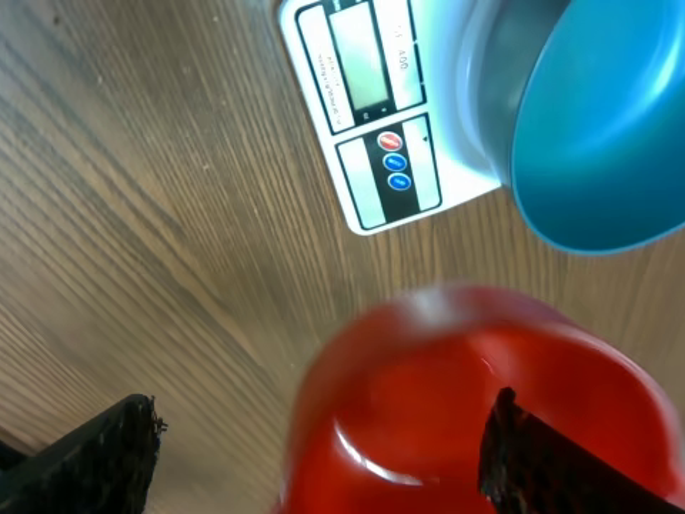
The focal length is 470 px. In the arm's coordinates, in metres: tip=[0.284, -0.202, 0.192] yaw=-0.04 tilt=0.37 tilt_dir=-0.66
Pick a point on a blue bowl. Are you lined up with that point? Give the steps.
Blue bowl: pixel (650, 116)
Going straight down, the gripper lands at: (211, 96)
Error right in the image: about 0.249 m
Error up in the image: about -0.017 m
Image right, in the arm's axes = (cos(yaw), sin(yaw)) = (cos(-0.04), sin(-0.04)) = (0.999, -0.040)
Image up, in the arm's axes = (-sin(yaw), cos(yaw)) = (0.040, 0.999)
Move = error right * image right + error up * image up = 0.249 * (0.999, -0.040) + (-0.017) * (0.040, 0.999) = (0.248, -0.027) m
New position = tip + move = (0.284, -0.202) + (0.248, -0.027) = (0.532, -0.229) m
Distance to move = sqrt(0.248^2 + (-0.027)^2) = 0.249 m
Lined up (within 0.02 m)? 0.249 >= 0.02, so no
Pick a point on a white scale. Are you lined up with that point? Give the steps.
White scale: pixel (384, 52)
Going straight down, the gripper lands at: (211, 96)
Error right in the image: about 0.089 m
Error up in the image: about 0.022 m
Image right, in the arm's axes = (cos(yaw), sin(yaw)) = (cos(-0.04), sin(-0.04)) = (0.999, -0.040)
Image up, in the arm's axes = (-sin(yaw), cos(yaw)) = (0.040, 0.999)
Move = error right * image right + error up * image up = 0.089 * (0.999, -0.040) + 0.022 * (0.040, 0.999) = (0.090, 0.018) m
New position = tip + move = (0.284, -0.202) + (0.090, 0.018) = (0.374, -0.184) m
Distance to move = sqrt(0.090^2 + 0.018^2) = 0.092 m
Lined up (within 0.02 m)? 0.092 >= 0.02, so no
